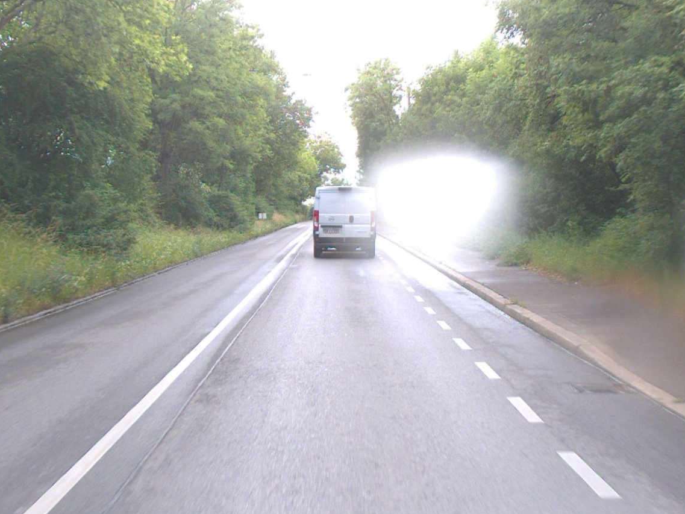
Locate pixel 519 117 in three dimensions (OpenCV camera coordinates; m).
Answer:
(5.81, -4.36, 31.68)

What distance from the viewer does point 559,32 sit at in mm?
17589

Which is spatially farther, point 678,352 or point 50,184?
point 50,184

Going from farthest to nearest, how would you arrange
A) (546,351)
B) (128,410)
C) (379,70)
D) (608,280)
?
(379,70), (608,280), (546,351), (128,410)

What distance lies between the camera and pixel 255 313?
15.1 m

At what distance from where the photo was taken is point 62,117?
82.4 ft

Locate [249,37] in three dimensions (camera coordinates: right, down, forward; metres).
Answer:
(-5.70, -12.83, 59.36)

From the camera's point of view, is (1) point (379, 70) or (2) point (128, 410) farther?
(1) point (379, 70)

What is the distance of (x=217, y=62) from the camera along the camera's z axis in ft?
148

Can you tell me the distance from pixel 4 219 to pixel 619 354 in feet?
57.4

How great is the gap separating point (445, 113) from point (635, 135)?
81.0 ft

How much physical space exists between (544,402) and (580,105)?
412 inches

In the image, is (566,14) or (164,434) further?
(566,14)

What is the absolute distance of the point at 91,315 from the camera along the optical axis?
16836 mm

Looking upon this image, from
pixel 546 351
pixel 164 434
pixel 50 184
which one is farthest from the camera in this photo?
pixel 50 184

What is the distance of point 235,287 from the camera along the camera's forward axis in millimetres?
20856

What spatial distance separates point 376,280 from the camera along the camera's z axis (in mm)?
22307

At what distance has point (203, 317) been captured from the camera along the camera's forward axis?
49.7ft

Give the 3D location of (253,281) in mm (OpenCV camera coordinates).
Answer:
(-2035, 528, 22520)

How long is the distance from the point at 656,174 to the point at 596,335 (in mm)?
4457

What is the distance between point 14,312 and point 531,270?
39.5 feet

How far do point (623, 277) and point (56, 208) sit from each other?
47.7ft

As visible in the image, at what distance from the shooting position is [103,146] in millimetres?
25622
